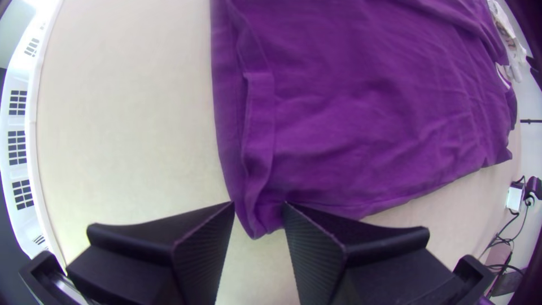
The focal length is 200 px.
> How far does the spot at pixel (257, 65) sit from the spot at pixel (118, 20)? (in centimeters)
15.6 centimeters
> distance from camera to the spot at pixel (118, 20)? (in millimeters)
118 millimeters
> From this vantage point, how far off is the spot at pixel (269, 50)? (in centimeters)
11.6 centimeters
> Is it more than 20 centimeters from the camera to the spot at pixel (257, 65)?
no
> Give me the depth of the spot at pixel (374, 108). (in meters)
0.119 meters
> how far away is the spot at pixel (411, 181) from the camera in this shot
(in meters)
0.121 meters
